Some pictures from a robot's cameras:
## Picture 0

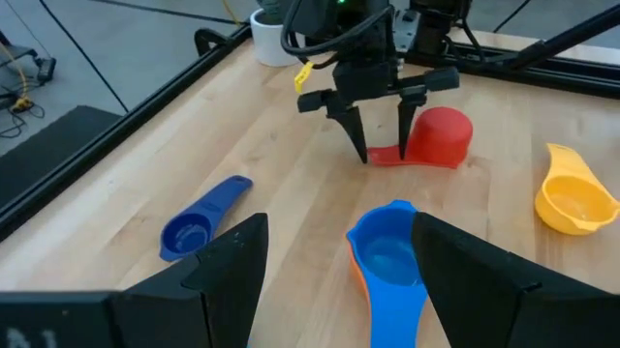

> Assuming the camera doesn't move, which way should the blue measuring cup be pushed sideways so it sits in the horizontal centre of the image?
right
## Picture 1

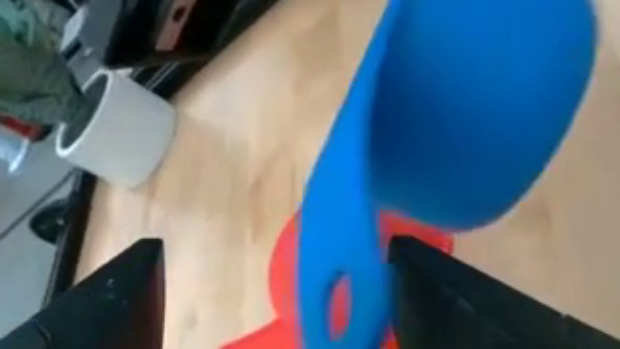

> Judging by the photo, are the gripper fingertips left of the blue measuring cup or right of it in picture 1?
left
